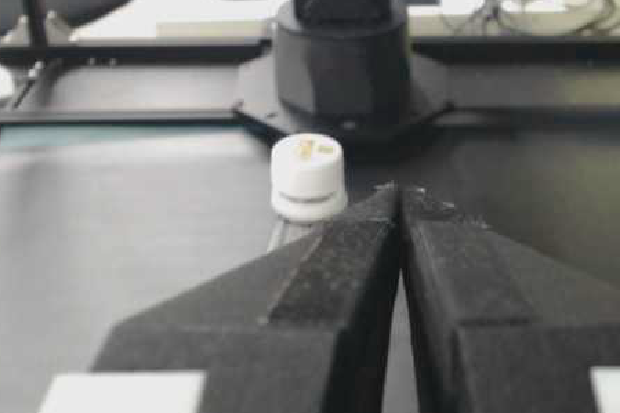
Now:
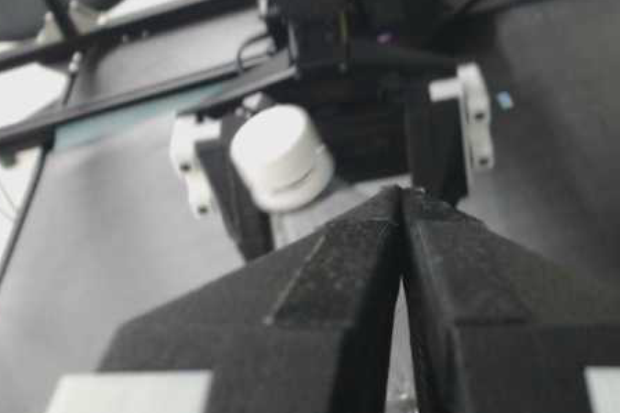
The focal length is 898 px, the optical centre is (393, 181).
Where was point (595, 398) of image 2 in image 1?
on the gripper
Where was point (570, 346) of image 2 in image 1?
on the gripper
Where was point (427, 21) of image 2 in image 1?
[393, 120]
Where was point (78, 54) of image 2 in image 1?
[40, 63]
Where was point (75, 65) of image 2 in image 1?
[35, 73]
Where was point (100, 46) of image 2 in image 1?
[64, 61]
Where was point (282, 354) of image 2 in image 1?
on the gripper
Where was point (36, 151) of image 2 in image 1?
out of view
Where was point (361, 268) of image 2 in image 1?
on the gripper
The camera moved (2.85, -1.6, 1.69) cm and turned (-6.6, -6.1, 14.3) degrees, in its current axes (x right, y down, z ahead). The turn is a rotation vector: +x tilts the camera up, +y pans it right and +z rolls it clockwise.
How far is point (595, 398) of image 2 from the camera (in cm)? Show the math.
Same point in image 1: it moves with the camera, so can't triangulate
Estimated depth ≈ 7.7 cm
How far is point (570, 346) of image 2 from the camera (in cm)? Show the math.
Same point in image 1: it moves with the camera, so can't triangulate
Estimated depth ≈ 8.3 cm
